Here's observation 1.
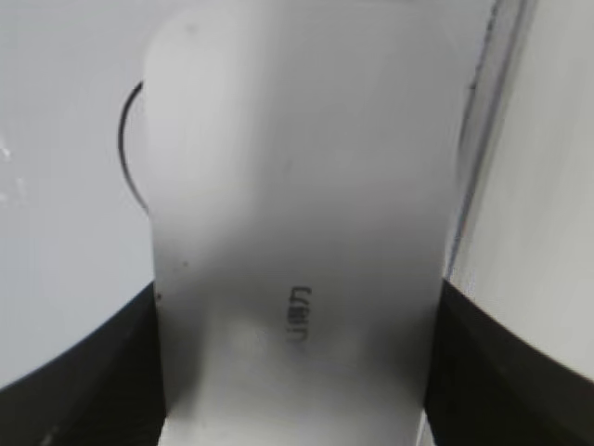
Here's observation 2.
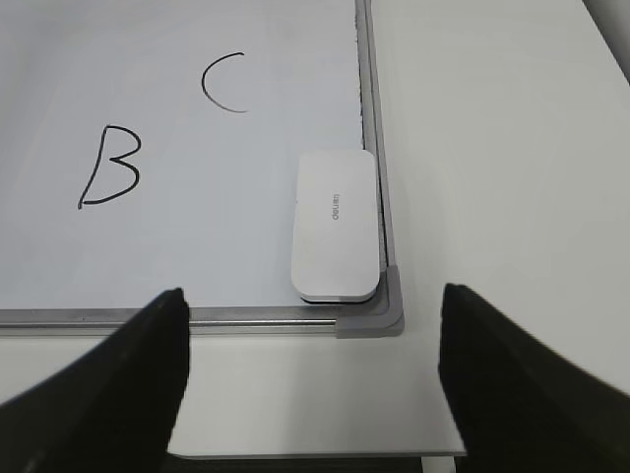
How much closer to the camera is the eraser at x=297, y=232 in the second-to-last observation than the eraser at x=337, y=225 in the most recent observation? 0.249 meters
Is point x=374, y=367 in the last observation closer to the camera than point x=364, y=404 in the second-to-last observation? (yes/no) no
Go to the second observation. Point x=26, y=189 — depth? 0.416 meters
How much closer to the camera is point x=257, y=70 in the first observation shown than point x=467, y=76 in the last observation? 0.390 meters
